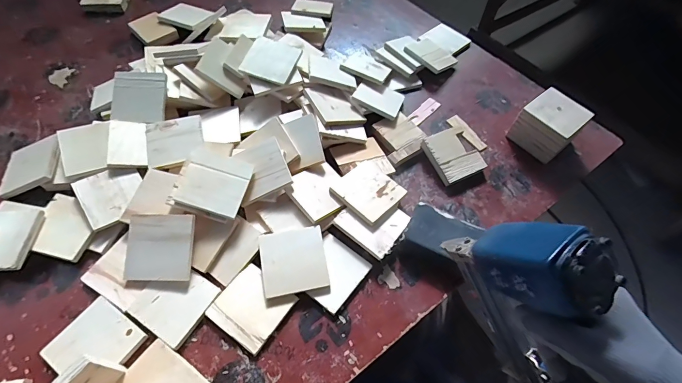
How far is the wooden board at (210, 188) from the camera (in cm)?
54.7
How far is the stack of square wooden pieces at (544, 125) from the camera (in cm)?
66.7
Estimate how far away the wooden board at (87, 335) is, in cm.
46.9
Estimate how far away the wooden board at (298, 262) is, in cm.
51.9
